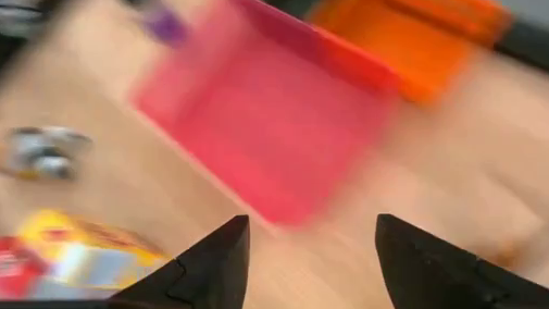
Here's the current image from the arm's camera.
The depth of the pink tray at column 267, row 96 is 43.3 cm.
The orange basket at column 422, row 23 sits 37.3 cm from the gripper's fingertips.
